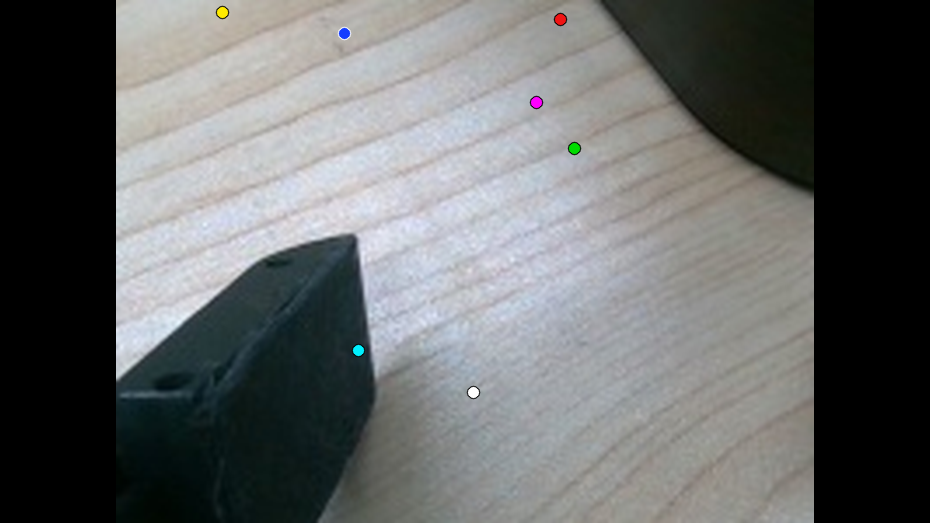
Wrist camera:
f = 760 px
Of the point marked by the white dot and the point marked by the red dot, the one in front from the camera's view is the point marked by the white dot.
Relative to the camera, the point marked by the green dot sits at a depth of 0.117 m.
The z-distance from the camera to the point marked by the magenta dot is 0.122 m.
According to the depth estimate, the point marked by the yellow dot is 0.141 m from the camera.
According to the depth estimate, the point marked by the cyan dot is 0.092 m from the camera.
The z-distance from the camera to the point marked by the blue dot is 0.135 m.
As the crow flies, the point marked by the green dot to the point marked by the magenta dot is 0.011 m.
